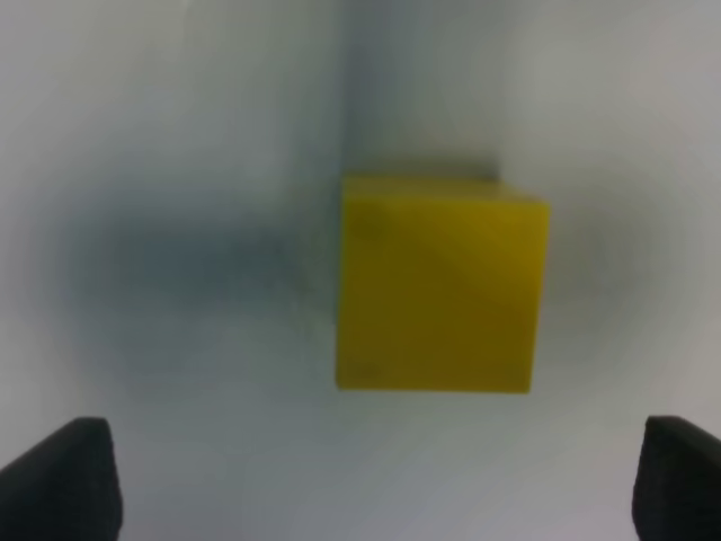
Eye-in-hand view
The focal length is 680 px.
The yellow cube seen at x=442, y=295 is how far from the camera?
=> roughly 0.132 m
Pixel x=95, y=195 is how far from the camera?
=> roughly 0.161 m
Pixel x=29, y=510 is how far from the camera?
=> roughly 0.092 m
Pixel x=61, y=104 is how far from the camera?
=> roughly 0.155 m
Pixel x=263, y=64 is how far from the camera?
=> roughly 0.155 m
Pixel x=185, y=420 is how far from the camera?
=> roughly 0.176 m
